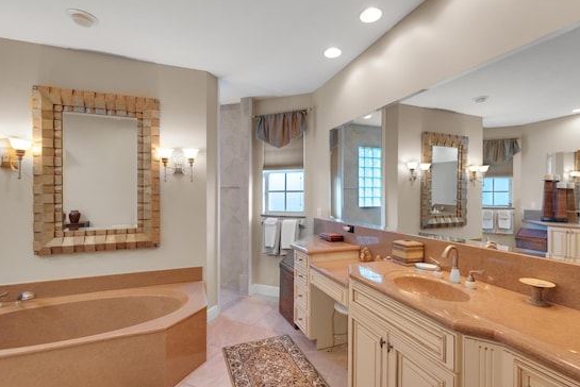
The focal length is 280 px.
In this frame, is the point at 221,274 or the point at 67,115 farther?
the point at 221,274

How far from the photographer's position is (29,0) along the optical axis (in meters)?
2.00

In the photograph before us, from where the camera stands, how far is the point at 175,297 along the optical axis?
2.61m

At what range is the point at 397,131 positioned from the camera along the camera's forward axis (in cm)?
215

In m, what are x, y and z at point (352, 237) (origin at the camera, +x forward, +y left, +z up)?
(2.69, -0.62, -0.44)

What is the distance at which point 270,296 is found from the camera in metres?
3.80

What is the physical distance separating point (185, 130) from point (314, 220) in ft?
5.93

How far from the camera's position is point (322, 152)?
3.37 meters

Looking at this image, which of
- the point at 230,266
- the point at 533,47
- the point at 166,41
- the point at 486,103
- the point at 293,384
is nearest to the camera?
the point at 533,47

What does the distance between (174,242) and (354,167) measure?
2.04m

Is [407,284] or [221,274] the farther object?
[221,274]

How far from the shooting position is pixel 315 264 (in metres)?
2.38

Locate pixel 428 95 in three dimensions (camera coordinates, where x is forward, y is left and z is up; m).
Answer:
(1.85, -0.92, 0.65)

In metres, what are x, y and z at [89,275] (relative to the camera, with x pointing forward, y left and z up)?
(2.65, 1.87, -0.78)

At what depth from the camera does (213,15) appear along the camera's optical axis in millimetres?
2139

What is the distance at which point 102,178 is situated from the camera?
2782 millimetres

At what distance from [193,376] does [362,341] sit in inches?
56.2

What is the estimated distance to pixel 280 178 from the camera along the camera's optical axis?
156 inches

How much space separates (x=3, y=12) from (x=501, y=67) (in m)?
3.26

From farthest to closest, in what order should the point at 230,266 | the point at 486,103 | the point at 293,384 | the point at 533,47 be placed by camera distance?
the point at 230,266
the point at 293,384
the point at 486,103
the point at 533,47

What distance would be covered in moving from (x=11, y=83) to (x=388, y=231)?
340cm

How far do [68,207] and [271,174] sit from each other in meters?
2.26
